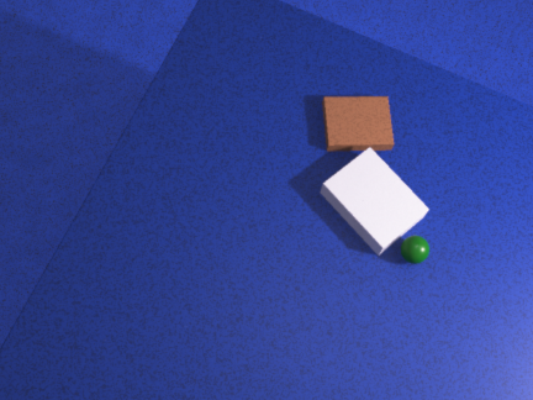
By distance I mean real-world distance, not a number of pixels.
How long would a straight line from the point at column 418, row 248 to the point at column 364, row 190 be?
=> 12 centimeters.
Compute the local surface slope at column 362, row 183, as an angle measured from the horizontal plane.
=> 0 deg.
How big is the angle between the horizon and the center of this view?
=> 67 deg.
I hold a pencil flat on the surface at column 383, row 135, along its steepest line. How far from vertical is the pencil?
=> 90 deg.
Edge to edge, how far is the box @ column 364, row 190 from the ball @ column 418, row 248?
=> 1 centimeter.
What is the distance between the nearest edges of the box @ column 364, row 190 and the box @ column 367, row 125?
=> 1 centimeter.
